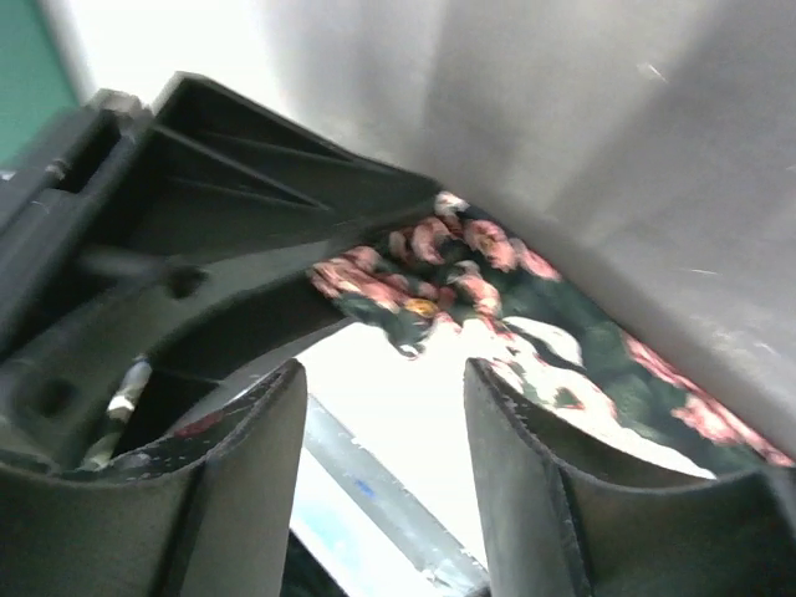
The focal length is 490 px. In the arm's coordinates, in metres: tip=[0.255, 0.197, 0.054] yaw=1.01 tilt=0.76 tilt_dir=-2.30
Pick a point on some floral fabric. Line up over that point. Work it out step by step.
Floral fabric: at (452, 285)
Spot straight below the gripper: (418, 341)
Gap right in the picture ≈ -0.001 m
Gap up in the picture ≈ 0.013 m
Picture right, in the arm's axes = (cos(yaw), sin(yaw)) = (cos(1.01), sin(1.01)) = (0.532, 0.847)
Picture up, in the arm's axes = (-sin(yaw), cos(yaw)) = (-0.847, 0.532)
Move = gap right × picture right + gap up × picture up = -0.001 × (0.532, 0.847) + 0.013 × (-0.847, 0.532) = (-0.012, 0.006) m
New position = tip + move = (0.255, 0.197) + (-0.012, 0.006) = (0.243, 0.203) m
Length of the move = √((-0.012)² + 0.006²) = 0.013 m
Lined up before moving (within 0.02 m)? 0.013 < 0.02, so yes
